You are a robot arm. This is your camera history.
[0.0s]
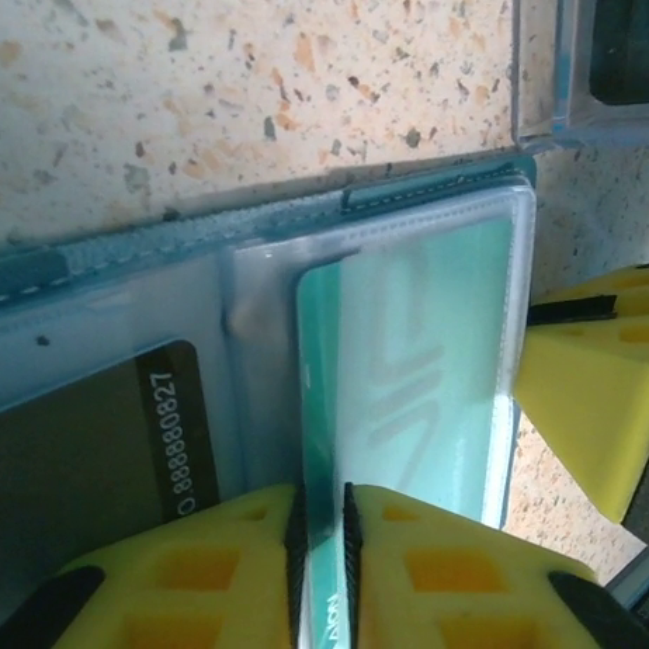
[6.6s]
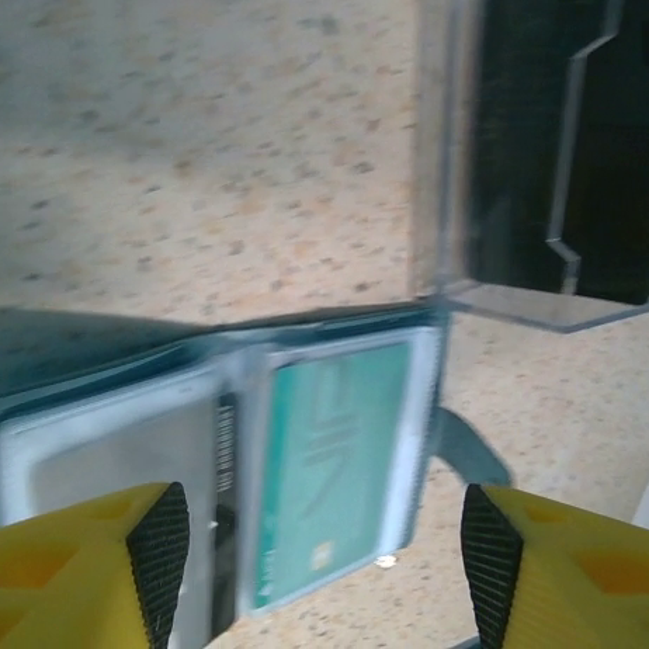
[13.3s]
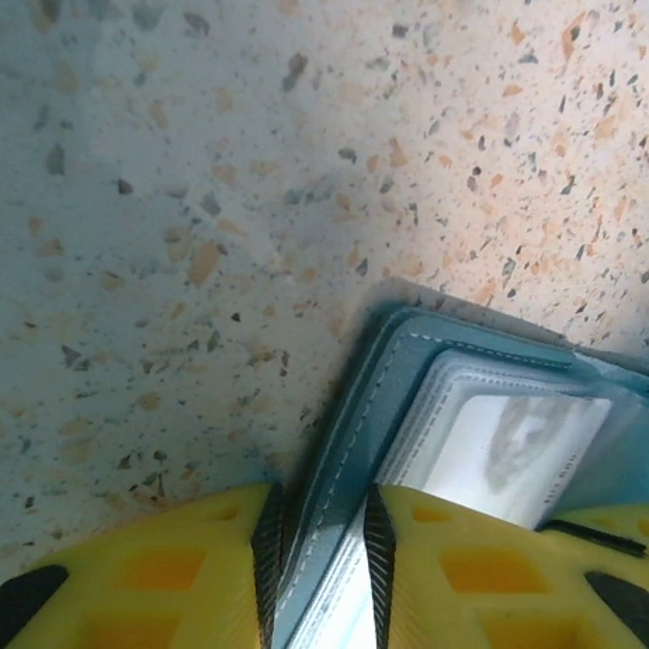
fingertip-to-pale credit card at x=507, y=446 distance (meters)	0.04
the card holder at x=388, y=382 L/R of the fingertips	right
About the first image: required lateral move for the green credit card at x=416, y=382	right
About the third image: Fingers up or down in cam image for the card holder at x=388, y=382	up
